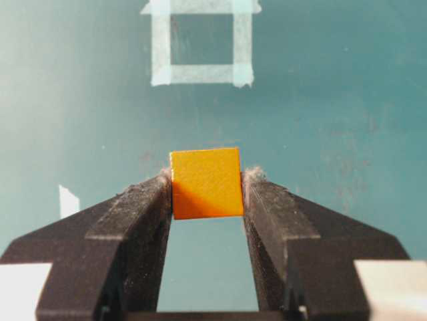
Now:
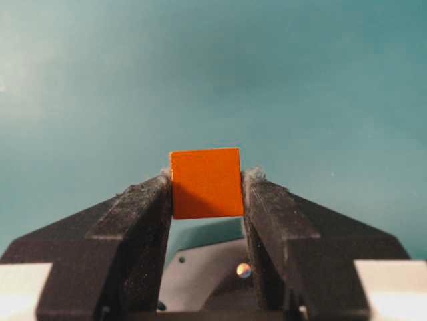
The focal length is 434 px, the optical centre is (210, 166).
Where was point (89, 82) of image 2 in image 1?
out of view
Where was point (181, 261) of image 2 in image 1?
out of view
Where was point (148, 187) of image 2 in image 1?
on the gripper
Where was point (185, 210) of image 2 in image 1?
moved
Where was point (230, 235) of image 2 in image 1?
out of view
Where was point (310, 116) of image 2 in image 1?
out of view
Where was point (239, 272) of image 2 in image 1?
out of view
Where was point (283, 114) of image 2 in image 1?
out of view
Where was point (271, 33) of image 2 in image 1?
out of view
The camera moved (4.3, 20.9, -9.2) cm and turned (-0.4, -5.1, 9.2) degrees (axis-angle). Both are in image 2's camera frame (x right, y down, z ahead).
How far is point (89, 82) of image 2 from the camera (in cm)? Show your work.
In image 1: out of view, so can't triangulate
Depth by eye ≈ 36.6 cm
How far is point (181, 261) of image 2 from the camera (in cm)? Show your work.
In image 1: out of view, so can't triangulate
Depth by eye ≈ 34.4 cm
